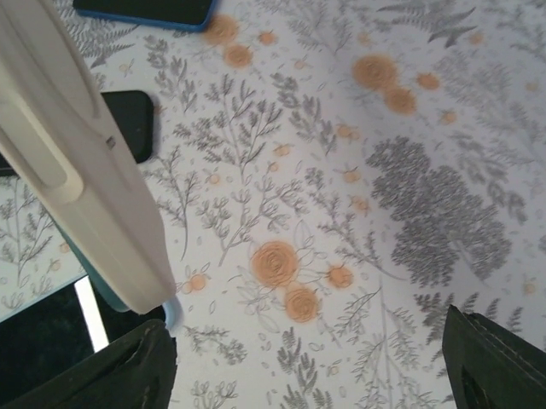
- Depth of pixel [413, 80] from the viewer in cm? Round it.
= 36
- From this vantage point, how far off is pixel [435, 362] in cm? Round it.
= 28
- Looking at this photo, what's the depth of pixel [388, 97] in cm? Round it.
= 36
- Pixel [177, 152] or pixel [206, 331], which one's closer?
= pixel [206, 331]
